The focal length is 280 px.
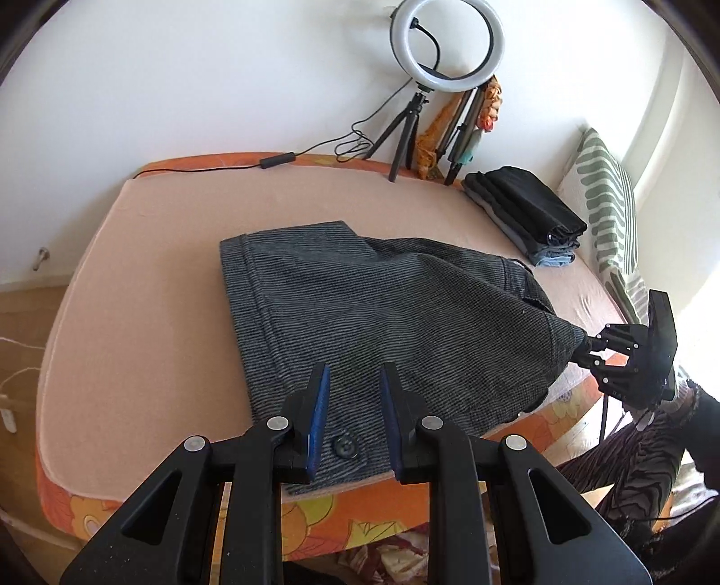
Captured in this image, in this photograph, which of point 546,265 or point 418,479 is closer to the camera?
point 418,479

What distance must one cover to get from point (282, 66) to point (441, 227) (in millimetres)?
445

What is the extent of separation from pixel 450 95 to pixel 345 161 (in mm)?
310

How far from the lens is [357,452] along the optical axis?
6.58 inches

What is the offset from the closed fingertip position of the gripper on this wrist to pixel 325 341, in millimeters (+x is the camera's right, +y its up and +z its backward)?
(-25, -2, -96)

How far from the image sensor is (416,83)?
0.47 m

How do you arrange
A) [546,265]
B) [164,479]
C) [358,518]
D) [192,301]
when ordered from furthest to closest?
[546,265], [192,301], [358,518], [164,479]

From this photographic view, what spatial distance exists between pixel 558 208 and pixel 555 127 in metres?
0.41

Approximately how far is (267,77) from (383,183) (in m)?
0.33

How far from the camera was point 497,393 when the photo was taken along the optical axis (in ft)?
0.68

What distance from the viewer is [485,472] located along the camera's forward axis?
61 millimetres

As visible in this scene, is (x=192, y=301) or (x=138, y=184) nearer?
(x=192, y=301)

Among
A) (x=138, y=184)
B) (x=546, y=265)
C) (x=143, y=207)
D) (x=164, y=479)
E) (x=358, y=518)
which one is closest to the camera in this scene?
(x=164, y=479)

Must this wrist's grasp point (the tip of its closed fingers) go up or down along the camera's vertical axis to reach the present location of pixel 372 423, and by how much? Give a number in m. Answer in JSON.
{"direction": "down", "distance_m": 0.056}

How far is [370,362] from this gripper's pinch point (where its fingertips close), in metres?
0.09

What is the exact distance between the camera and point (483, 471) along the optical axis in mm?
61

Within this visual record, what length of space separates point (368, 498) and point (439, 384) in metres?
0.11

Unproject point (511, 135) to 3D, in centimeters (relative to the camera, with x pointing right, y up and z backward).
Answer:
(45.9, 47.5, -61.4)

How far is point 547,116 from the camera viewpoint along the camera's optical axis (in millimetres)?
566

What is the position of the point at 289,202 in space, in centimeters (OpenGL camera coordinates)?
(-10.0, 14.3, -39.4)

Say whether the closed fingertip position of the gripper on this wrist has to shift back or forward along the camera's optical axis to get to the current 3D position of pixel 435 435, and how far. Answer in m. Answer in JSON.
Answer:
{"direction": "back", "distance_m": 0.061}

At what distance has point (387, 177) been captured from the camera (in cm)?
54.6

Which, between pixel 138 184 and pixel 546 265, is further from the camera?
pixel 546 265

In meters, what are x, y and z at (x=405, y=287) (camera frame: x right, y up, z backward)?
(0.051, 0.010, -0.284)

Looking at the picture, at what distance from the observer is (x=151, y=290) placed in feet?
0.77

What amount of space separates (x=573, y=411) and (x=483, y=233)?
14.49 inches

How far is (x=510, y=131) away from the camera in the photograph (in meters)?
0.60
